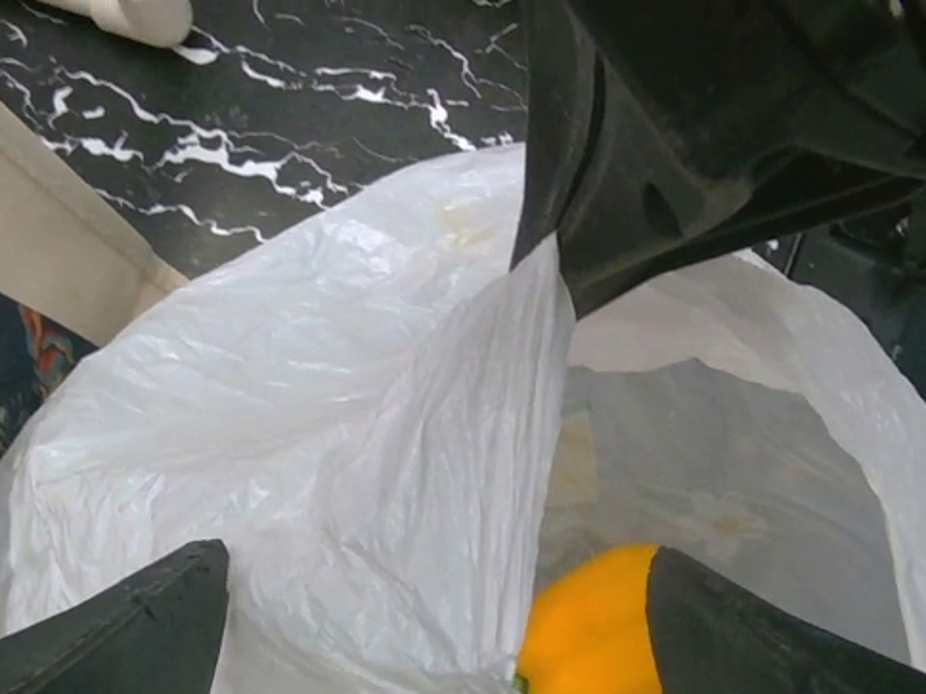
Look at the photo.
**Would moving the gripper 20 centimeters in its pointing direction leave it still before the pepper at x=592, y=641?
(A) Yes
(B) No**
B

**How far must I translate sideways so my jaws align with the pepper at x=592, y=641?
(A) 6.4 centimeters left
(B) 6.4 centimeters right**
B

